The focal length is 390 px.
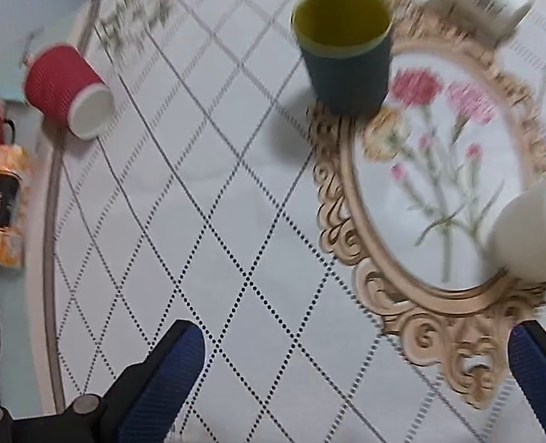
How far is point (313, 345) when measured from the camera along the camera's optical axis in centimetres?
30.0

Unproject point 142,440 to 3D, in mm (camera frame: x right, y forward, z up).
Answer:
(-34, 78, -52)

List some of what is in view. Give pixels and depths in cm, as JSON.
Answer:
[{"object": "red ribbed cup", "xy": [67, 90], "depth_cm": 36.1}]

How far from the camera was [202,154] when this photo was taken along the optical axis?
0.370m

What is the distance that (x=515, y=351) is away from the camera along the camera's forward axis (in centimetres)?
9.3

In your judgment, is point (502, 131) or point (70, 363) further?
point (70, 363)

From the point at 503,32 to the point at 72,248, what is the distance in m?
0.511

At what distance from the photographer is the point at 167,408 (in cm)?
9.3

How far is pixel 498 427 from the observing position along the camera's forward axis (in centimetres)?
24.0

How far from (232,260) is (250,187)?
0.219ft

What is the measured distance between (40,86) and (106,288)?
240mm

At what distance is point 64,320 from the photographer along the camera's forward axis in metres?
0.374

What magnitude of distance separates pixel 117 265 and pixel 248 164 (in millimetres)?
169

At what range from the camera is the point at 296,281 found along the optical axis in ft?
1.038

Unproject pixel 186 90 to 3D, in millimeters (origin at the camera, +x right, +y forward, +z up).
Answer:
(-99, 396, 140)

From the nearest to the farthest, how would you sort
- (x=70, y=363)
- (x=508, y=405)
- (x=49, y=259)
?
(x=508, y=405)
(x=70, y=363)
(x=49, y=259)

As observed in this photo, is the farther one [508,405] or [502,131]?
[502,131]

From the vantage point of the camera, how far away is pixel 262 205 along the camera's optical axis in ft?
1.113
